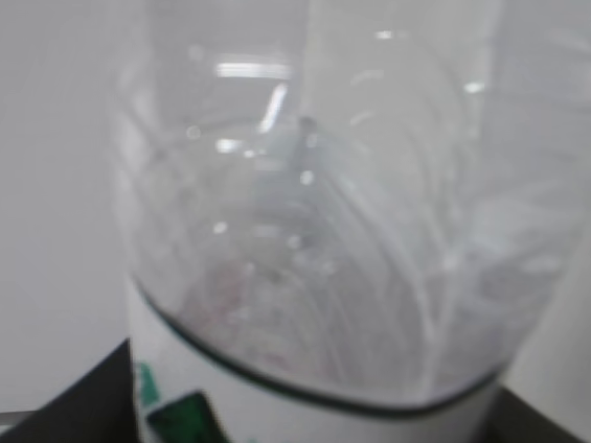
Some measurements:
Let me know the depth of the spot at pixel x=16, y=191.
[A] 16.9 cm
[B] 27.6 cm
[B] 27.6 cm

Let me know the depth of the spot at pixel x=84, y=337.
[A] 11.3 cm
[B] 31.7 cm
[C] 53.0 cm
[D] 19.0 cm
[B] 31.7 cm

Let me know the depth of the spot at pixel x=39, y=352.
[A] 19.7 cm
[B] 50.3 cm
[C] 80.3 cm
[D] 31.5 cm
[D] 31.5 cm

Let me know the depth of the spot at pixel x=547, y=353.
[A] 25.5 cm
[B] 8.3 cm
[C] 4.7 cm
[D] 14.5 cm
[A] 25.5 cm

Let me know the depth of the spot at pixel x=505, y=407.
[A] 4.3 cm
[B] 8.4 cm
[B] 8.4 cm

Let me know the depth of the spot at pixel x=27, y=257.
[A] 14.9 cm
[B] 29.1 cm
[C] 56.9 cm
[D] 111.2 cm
[B] 29.1 cm

